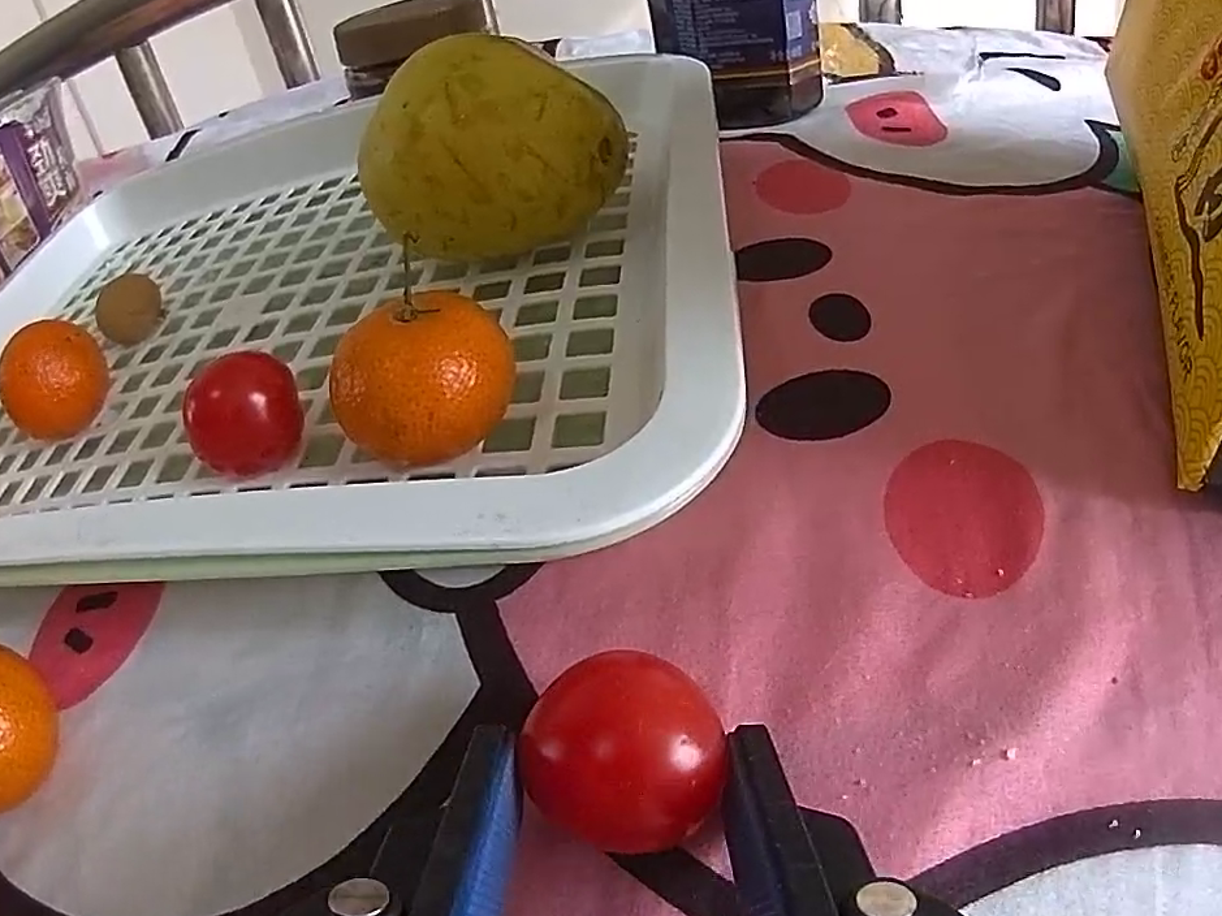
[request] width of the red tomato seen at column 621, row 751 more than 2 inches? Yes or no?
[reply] no
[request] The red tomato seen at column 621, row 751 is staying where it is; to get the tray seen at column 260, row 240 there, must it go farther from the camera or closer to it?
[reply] closer
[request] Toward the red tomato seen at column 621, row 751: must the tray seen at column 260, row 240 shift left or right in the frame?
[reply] right
